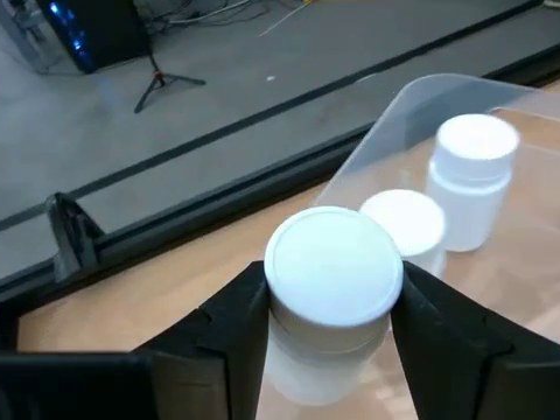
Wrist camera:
Operator: Is the pixel column number of the white pill bottle at (x=470, y=168) lower than that of the image's centre column?
Robot: no
Operator: If the image were flipped top to bottom before planning, on which side, left or right, would the white pill bottle at (x=470, y=168) appear?
Robot: right
